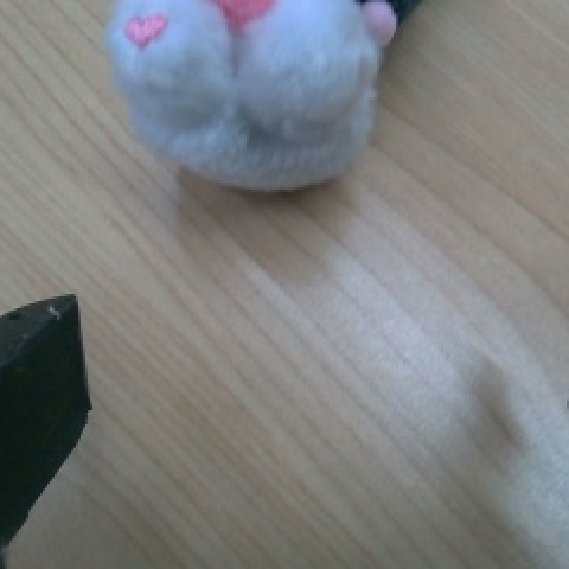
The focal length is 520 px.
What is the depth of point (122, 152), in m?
0.142
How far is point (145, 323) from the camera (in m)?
0.125
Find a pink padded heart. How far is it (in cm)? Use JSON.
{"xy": [143, 29], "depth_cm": 9.6}
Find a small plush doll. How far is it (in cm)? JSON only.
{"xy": [245, 74], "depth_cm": 10.1}
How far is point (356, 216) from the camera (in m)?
0.133
